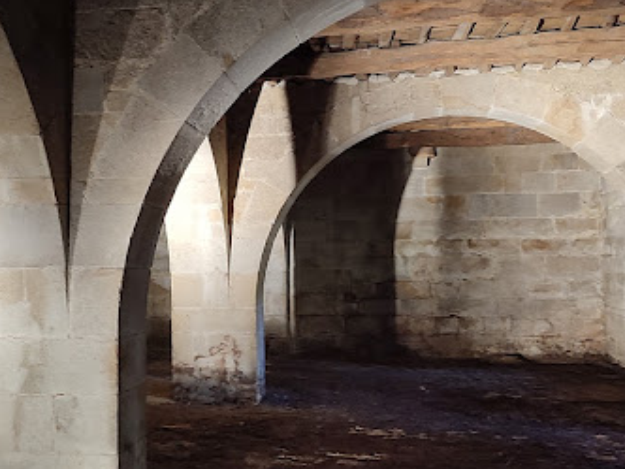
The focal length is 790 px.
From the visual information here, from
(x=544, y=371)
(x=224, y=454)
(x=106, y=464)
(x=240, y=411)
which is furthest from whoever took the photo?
(x=544, y=371)

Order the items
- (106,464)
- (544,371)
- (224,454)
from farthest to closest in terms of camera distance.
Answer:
(544,371) > (224,454) > (106,464)

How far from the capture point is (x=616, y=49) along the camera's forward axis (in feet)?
17.8

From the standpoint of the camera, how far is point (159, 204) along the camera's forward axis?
3349 millimetres

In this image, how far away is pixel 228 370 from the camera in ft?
21.1

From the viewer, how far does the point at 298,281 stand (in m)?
9.77

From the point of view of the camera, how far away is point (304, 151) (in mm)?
6595

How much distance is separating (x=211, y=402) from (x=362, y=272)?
3815 millimetres

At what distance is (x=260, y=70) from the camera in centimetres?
342

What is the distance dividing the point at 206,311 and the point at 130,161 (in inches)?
137

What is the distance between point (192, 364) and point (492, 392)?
104 inches

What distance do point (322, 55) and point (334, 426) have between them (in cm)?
257

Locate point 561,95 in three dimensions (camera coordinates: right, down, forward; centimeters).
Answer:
(184, -104, 618)

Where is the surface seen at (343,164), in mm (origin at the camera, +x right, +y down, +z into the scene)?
(358, -845, 9763)

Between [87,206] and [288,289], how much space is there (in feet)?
21.5

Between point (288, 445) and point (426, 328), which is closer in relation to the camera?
point (288, 445)

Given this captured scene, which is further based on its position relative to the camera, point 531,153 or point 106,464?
point 531,153

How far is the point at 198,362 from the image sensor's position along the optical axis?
647cm

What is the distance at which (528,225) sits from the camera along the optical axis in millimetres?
9672

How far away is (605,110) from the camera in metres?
6.11

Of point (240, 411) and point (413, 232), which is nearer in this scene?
point (240, 411)

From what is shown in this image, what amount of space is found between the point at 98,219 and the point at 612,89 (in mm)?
4355

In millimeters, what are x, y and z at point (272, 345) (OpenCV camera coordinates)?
(-506, 1354, 9663)
